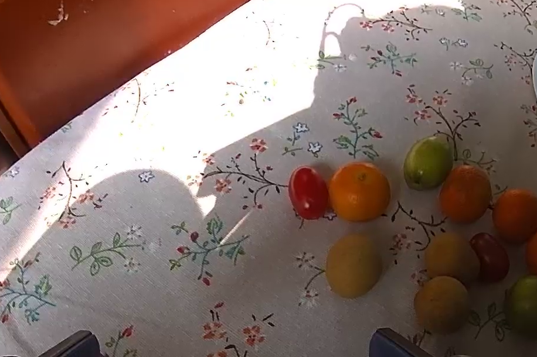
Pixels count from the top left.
### If the camera were centred on the dark tomato at (490,256) and should pan to centre the orange at (358,191), which pan direction would be an error, right or left?
1. left
2. right
2

### With the least rotation, the arm should get the green fruit at (428,162) off the edge of the image. Should the camera yaw right or left?
1. right
2. left
2

### Reading the objects left to right like words in a sentence, does the red cherry tomato at (308,193) come before or after the green fruit at (428,162)?
1. before
2. after
1

### Which way should the brown kiwi-like fruit at (353,265) slide to reach the farther side edge of the photo, right or left?
1. left
2. right
1

### Rotating the image by a full turn, which half holds the dark tomato at (490,256), left or right?
1. right
2. left
1

### Reading the photo row by row from the top, which of the dark tomato at (490,256) or the red cherry tomato at (308,193) would you reach first?
1. the red cherry tomato
2. the dark tomato
1

